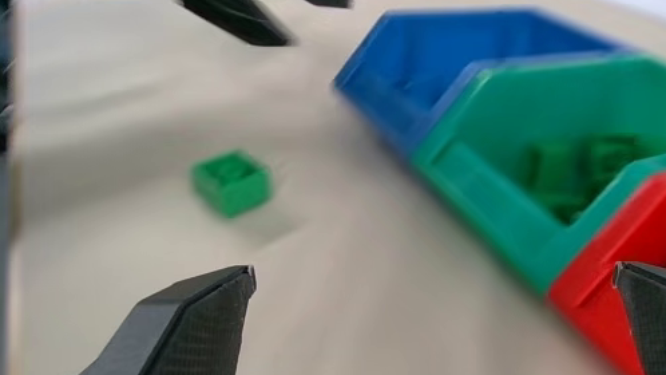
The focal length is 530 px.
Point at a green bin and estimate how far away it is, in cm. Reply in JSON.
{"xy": [478, 160], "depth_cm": 26.8}
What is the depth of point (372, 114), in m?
0.331
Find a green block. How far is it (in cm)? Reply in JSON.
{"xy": [234, 182], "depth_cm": 27.6}
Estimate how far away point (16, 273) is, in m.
0.233
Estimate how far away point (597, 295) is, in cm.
20.9
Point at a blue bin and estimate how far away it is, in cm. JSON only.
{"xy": [415, 62], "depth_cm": 38.6}
